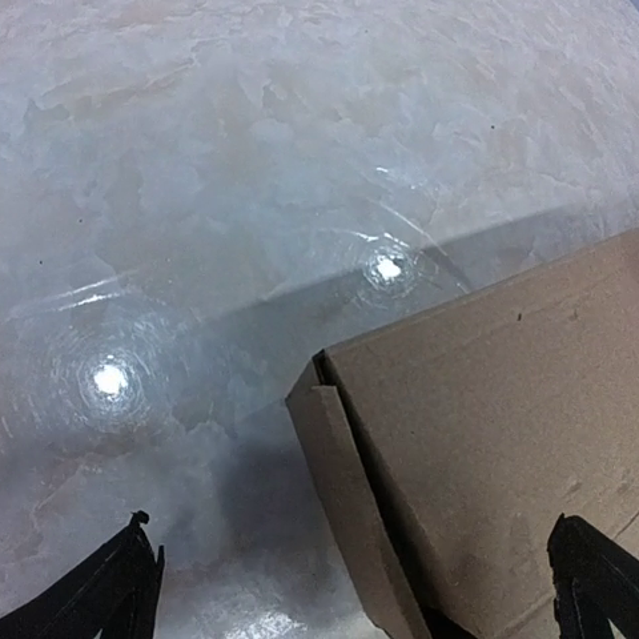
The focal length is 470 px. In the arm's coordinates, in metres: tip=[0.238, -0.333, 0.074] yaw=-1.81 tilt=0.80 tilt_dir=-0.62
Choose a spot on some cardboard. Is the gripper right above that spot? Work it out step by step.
Cardboard: at (555, 392)
Going straight down, the gripper lands at: (282, 513)
Error right in the image ≈ 0.071 m
Error up in the image ≈ 0.037 m
Image right, in the arm's axes = (cos(yaw), sin(yaw)) = (cos(-1.81), sin(-1.81)) = (-0.237, -0.972)
Image up, in the arm's axes = (-sin(yaw), cos(yaw)) = (0.972, -0.237)
Move = error right × image right + error up × image up = 0.071 × (-0.237, -0.972) + 0.037 × (0.972, -0.237) = (0.019, -0.078) m
New position = tip + move = (0.238, -0.333) + (0.019, -0.078) = (0.257, -0.411) m
Length of the move = √(0.019² + (-0.078)²) = 0.080 m
Lined up (within 0.02 m)? 0.080 ≥ 0.02, so no
